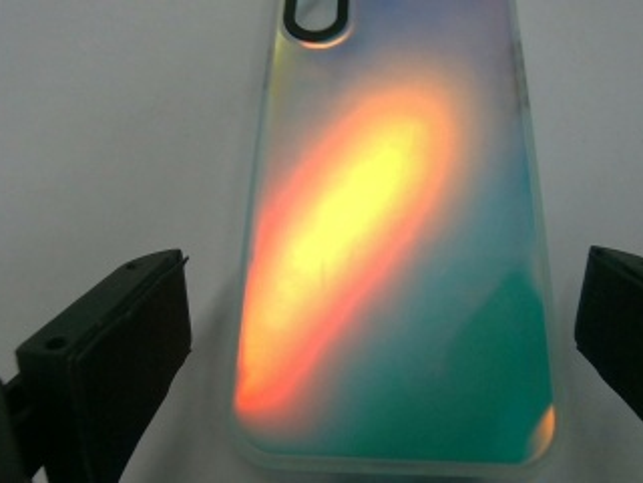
> Estimate the distance from the camera to point column 431, row 180. Roughly is fine. Don't use digits.
One hundred nineteen millimetres
> What is the distance between the camera and point column 248, row 288? Roughly is fine. Don't use digits.
One hundred thirteen millimetres
> Compute the depth of point column 629, row 200 in camera coordinates. Roughly is fine. Don't use digits.
One hundred nineteen millimetres
> What distance separates point column 207, row 302 from the camera? Roughly is fine. Don't use digits.
One hundred thirteen millimetres
> From the viewpoint of this shot, is point column 266, row 71 under 300 millimetres away?
Yes
> I'd like the distance from the camera to point column 101, row 216. Roughly is fine. Don't use digits.
One hundred twenty-three millimetres
> I'd like the distance from the camera to point column 109, row 290. Roughly is fine. Don't use digits.
Seventy-three millimetres
